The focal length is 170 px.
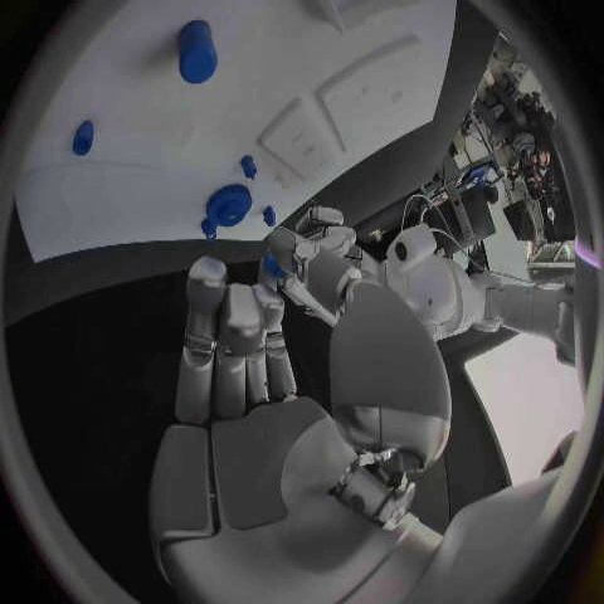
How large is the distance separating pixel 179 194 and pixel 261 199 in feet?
0.395

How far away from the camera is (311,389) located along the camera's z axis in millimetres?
946

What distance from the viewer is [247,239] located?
1.083ft

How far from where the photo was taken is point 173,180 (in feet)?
0.394

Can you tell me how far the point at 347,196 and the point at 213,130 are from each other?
33.6 cm

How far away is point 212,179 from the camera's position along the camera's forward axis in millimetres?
150

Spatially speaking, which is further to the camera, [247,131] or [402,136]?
[402,136]

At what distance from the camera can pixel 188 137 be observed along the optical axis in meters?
0.092

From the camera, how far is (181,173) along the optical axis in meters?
0.120

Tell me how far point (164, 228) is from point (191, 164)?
0.090 meters

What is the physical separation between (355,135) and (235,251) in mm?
301

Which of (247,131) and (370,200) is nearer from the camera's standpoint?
(247,131)

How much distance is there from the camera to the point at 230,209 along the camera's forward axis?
0.618ft

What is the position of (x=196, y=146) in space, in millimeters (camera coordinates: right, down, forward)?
(-85, -106, 105)

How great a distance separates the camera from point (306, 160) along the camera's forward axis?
0.182 meters

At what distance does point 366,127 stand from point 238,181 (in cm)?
17.0

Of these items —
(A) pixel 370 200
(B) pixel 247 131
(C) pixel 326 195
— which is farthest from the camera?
(A) pixel 370 200

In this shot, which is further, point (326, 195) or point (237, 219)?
point (326, 195)

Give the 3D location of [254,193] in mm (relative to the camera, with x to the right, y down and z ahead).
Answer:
(-58, -120, 210)

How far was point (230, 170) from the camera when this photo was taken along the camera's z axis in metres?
0.154

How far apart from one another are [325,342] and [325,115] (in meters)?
1.165

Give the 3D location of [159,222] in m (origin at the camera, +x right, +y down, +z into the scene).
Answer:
(-0.164, -0.076, 0.152)

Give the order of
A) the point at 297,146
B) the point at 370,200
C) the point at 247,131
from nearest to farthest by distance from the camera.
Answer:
the point at 247,131 → the point at 297,146 → the point at 370,200
